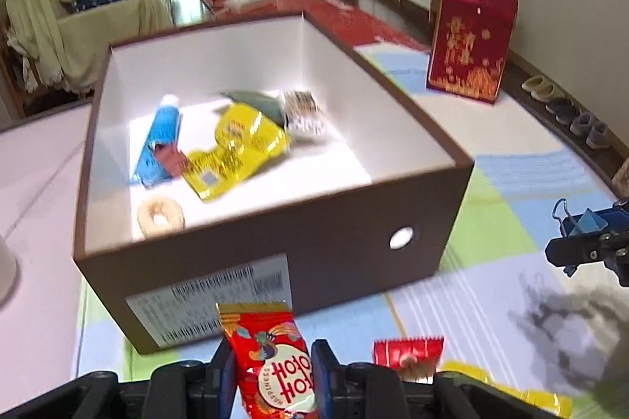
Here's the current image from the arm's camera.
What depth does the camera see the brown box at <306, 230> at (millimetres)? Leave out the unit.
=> 231
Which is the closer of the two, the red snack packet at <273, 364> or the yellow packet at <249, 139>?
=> red snack packet
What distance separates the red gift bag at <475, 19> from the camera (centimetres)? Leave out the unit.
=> 42.3
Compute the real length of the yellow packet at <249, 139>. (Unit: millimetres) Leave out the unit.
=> 107
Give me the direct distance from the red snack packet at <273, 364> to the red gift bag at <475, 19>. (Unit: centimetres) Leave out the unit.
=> 51.4
